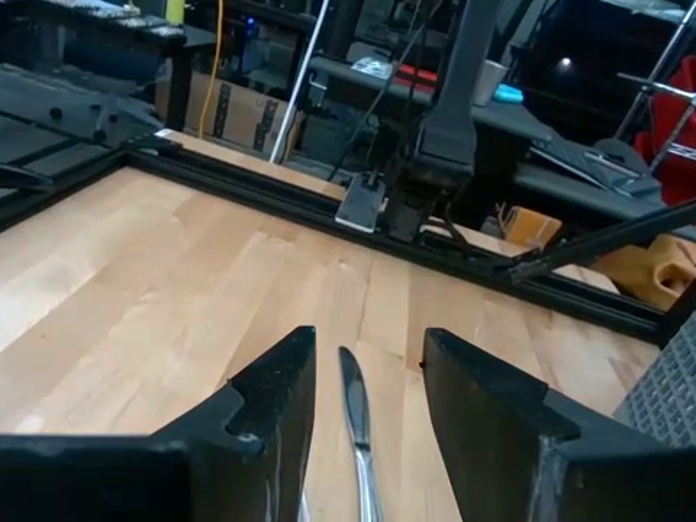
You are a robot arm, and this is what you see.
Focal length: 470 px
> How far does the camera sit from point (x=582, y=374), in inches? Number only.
19.4
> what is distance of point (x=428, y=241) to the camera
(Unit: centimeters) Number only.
61.8
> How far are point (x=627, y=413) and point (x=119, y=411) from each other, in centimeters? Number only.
41.9
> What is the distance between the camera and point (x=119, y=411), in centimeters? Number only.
28.7
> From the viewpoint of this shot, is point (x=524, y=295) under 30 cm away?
nope
